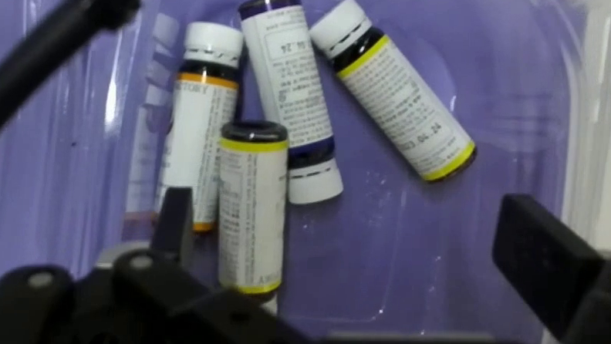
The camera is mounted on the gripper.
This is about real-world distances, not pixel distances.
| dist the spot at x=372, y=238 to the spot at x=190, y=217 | 11.8 cm. |
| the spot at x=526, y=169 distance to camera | 25.6 cm. |
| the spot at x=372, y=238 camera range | 24.2 cm. |
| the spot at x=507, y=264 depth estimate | 16.3 cm. |
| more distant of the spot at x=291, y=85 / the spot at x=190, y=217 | The spot at x=291, y=85. |
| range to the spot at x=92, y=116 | 21.1 cm. |
